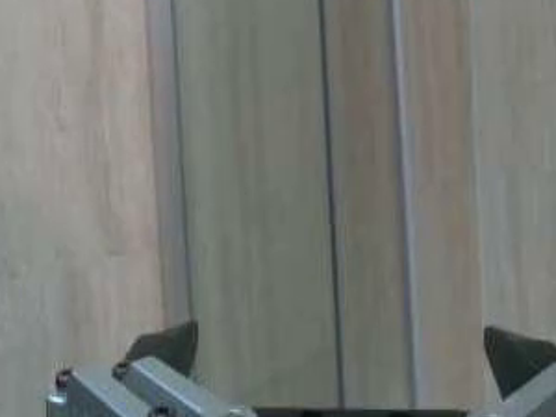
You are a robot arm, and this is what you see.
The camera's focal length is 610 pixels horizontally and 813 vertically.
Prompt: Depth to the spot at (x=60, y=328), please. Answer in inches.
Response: 35.2 inches

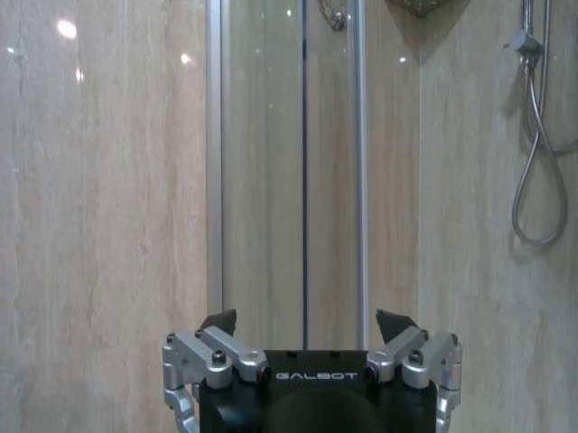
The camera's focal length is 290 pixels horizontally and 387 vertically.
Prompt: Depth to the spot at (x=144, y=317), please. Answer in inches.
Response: 25.7 inches

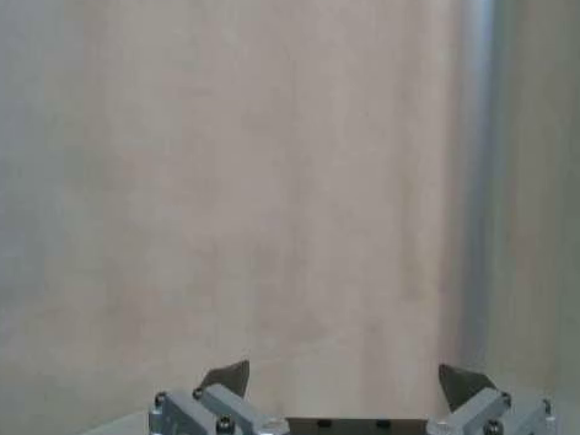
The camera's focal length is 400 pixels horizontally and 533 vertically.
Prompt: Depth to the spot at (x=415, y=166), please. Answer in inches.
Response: 17.1 inches

